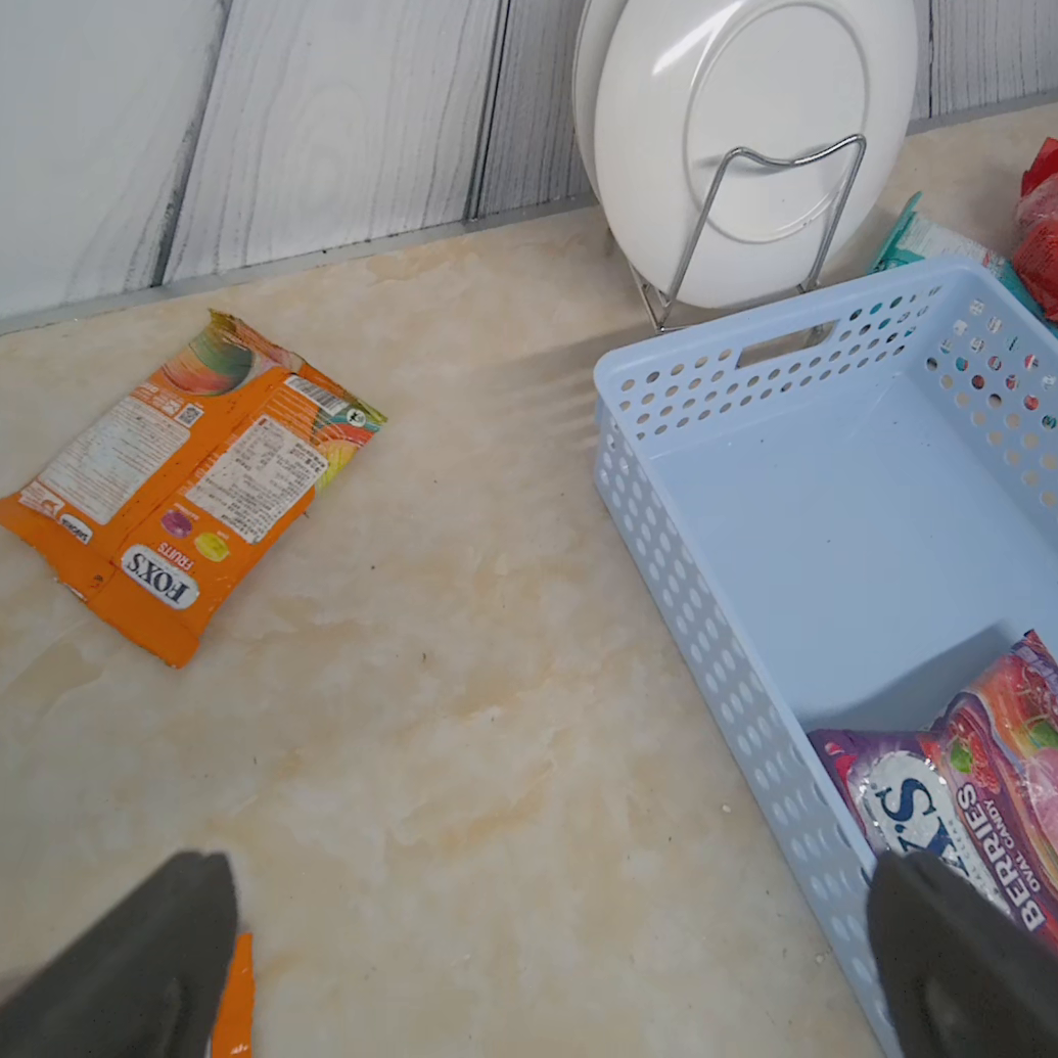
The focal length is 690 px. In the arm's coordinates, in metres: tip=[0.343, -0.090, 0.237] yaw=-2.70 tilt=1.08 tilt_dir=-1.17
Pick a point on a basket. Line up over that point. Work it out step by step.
Basket: at (878, 498)
Where the gripper would land: (489, 945)
Offset right in the picture ≈ 0.220 m
Offset up in the picture ≈ 0.205 m
Picture right, in the arm's axes = (cos(yaw), sin(yaw)) = (cos(-2.70), sin(-2.70)) = (-0.904, -0.427)
Picture up, in the arm's axes = (-sin(yaw), cos(yaw)) = (0.427, -0.904)
Move = offset right × picture right + offset up × picture up = 0.220 × (-0.904, -0.427) + 0.205 × (0.427, -0.904) = (-0.111, -0.279) m
Target = tip + move = (0.343, -0.090) + (-0.111, -0.279) = (0.232, -0.369) m
Length of the move = √((-0.111)² + (-0.279)²) = 0.300 m
Lined up already (within 0.02 m)? 0.300 ≥ 0.02, so no
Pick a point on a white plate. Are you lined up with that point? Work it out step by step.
White plate: at (763, 46)
Where the gripper would land: (489, 945)
Offset right in the picture ≈ 0.122 m
Offset up in the picture ≈ 0.346 m
Picture right, in the arm's axes = (cos(yaw), sin(yaw)) = (cos(-2.70), sin(-2.70)) = (-0.904, -0.427)
Picture up, in the arm's axes = (-sin(yaw), cos(yaw)) = (0.427, -0.904)
Move = offset right × picture right + offset up × picture up = 0.122 × (-0.904, -0.427) + 0.346 × (0.427, -0.904) = (0.037, -0.365) m
Target = tip + move = (0.343, -0.090) + (0.037, -0.365) = (0.380, -0.455) m
Length of the move = √(0.037² + (-0.365)²) = 0.367 m
Lined up (within 0.02 m)? 0.367 ≥ 0.02, so no
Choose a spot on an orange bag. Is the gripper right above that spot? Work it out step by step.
Orange bag: at (170, 498)
Where the gripper would land: (489, 945)
Offset right in the picture ≈ -0.168 m
Offset up in the picture ≈ 0.179 m
Picture right, in the arm's axes = (cos(yaw), sin(yaw)) = (cos(-2.70), sin(-2.70)) = (-0.904, -0.427)
Picture up, in the arm's axes = (-sin(yaw), cos(yaw)) = (0.427, -0.904)
Move = offset right × picture right + offset up × picture up = -0.168 × (-0.904, -0.427) + 0.179 × (0.427, -0.904) = (0.228, -0.090) m
Target = tip + move = (0.343, -0.090) + (0.228, -0.090) = (0.571, -0.180) m
Length of the move = √(0.228² + (-0.090)²) = 0.245 m
Lined up (within 0.02 m)? 0.245 ≥ 0.02, so no
